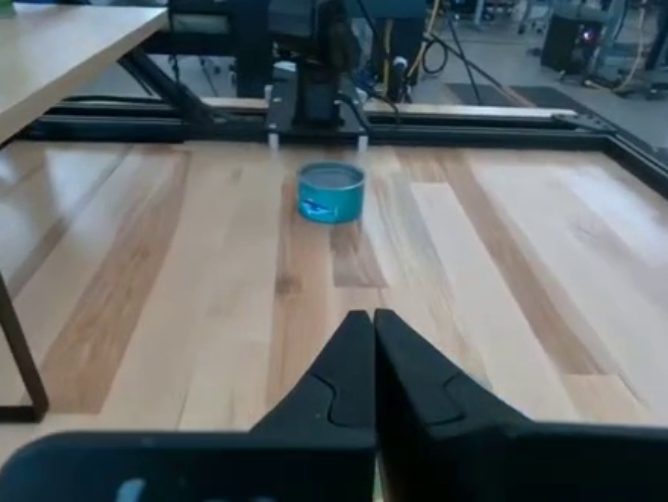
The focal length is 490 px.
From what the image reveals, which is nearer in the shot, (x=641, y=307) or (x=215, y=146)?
(x=641, y=307)

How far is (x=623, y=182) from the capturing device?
1.852 feet

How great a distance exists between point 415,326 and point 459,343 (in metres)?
0.03

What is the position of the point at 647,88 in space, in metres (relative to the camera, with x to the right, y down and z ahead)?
(2.709, -1.404, 4.325)

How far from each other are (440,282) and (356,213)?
114 millimetres

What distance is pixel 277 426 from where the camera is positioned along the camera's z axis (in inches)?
2.26

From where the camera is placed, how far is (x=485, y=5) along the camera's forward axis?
4.84 m

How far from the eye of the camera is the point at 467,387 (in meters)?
0.07

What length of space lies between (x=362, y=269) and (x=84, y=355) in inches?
8.18

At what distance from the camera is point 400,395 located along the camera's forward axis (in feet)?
0.23

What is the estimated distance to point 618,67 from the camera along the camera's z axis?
4398mm

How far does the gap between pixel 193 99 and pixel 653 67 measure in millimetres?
4949

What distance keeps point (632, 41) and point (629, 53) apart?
10.0 cm

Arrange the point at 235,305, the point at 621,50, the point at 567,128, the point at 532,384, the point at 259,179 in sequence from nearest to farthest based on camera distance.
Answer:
the point at 532,384 → the point at 235,305 → the point at 259,179 → the point at 567,128 → the point at 621,50

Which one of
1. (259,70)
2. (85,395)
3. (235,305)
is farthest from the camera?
(259,70)

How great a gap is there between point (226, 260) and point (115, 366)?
127 millimetres

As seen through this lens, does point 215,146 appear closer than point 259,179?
No

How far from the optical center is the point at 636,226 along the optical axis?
1.570 feet

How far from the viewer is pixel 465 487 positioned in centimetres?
5.0

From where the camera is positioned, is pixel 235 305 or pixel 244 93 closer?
pixel 235 305

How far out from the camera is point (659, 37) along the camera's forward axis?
167.45 inches

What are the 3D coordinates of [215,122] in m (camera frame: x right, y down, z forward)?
(-0.149, -0.161, 0.606)

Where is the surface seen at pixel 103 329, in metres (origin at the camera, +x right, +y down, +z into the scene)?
(-0.151, 0.052, 0.312)
